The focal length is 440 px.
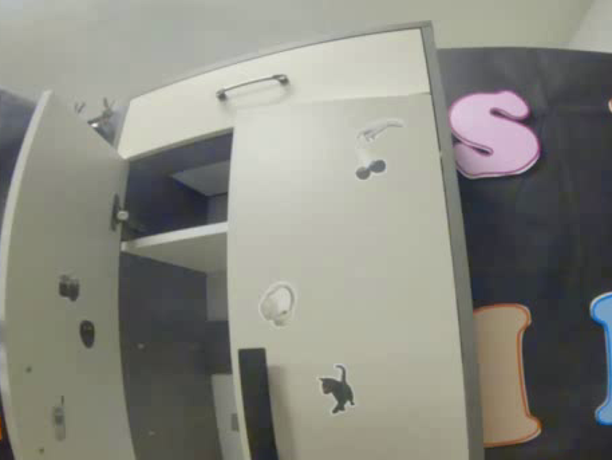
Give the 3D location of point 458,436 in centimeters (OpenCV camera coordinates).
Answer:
(15.7, 25.1, 38.9)

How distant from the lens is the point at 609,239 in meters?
0.718

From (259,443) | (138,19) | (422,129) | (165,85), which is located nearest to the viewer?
(259,443)

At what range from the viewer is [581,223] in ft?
2.438

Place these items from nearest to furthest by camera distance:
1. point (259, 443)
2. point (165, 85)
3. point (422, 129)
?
point (259, 443), point (422, 129), point (165, 85)

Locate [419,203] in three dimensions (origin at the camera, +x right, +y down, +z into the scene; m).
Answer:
(0.130, -0.037, 0.482)

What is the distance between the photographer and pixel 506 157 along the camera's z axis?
820 mm

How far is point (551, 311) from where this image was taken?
71.8 cm

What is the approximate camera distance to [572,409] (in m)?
0.655

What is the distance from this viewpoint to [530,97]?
33.46 inches

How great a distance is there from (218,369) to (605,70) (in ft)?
3.996

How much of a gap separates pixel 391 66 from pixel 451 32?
6.224ft

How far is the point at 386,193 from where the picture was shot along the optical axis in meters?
0.499

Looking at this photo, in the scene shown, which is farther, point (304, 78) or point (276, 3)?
point (276, 3)

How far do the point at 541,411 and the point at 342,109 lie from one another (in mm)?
722

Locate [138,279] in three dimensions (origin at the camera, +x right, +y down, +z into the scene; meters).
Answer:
(-0.287, 0.082, 0.686)

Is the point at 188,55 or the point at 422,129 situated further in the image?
the point at 188,55

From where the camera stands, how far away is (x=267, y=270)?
51.4 cm

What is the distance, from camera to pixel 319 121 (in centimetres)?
56.8

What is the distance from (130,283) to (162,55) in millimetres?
1934

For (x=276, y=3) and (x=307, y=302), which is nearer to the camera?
(x=307, y=302)

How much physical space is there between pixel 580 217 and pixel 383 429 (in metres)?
0.650

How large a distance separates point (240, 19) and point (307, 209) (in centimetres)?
188.8
